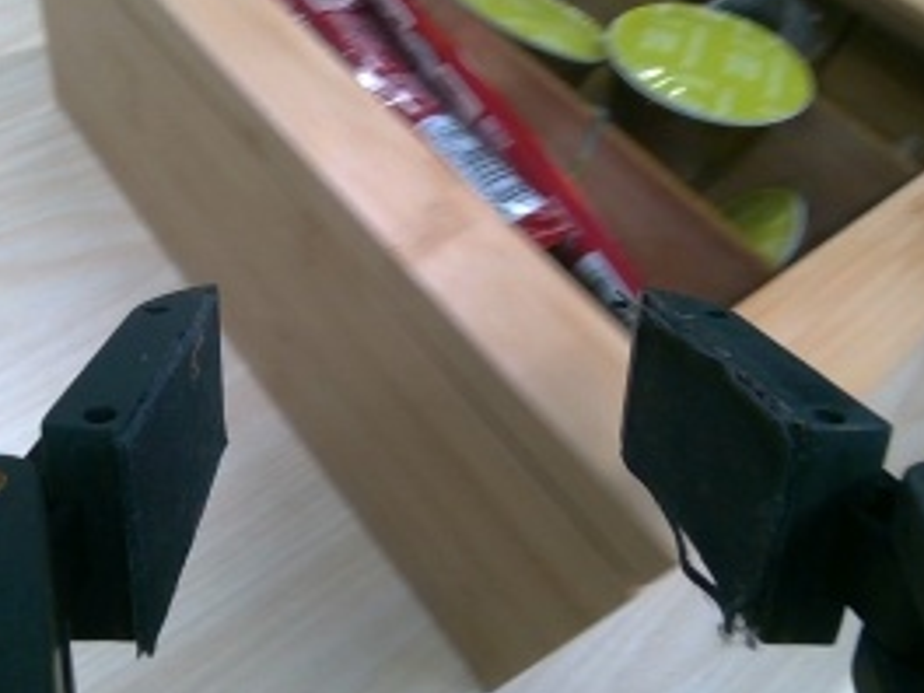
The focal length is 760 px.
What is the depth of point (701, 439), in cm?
8.1
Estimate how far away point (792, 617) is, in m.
0.072
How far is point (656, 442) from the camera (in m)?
0.090
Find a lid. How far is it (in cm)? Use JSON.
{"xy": [712, 64], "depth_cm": 19.6}
